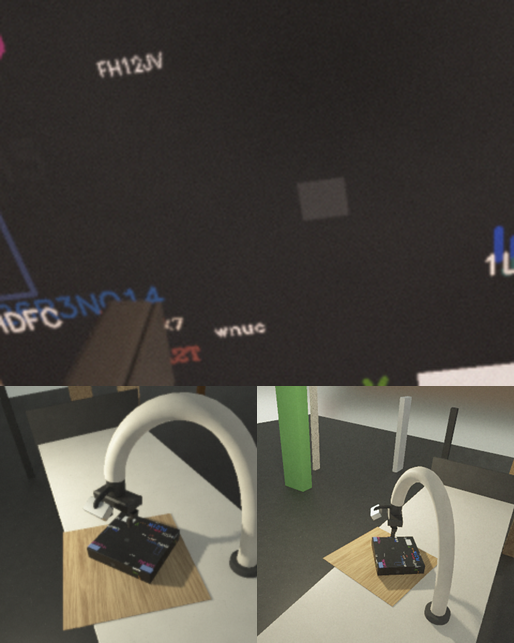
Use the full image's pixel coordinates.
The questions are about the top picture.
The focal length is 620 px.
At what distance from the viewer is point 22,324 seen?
8.27 inches

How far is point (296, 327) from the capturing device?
0.20m

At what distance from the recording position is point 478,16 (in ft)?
0.51

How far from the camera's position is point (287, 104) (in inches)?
6.71

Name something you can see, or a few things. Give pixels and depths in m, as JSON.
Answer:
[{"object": "box", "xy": [275, 130], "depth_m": 0.174}]

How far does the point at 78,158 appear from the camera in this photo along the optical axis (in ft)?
0.60

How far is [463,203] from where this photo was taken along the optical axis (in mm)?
177

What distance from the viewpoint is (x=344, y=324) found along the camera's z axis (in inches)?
7.82

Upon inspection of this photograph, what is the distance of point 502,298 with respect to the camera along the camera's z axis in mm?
189
